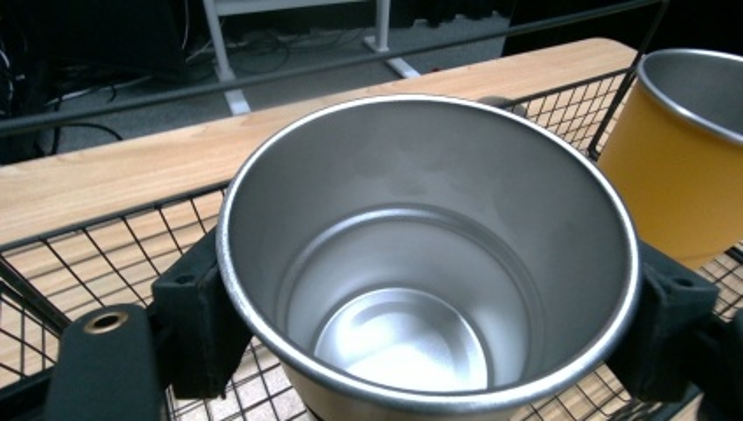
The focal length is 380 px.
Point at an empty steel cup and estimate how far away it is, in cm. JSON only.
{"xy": [421, 271], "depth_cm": 11.8}
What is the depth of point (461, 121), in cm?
9.0
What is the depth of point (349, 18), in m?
2.002
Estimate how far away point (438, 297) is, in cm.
12.0
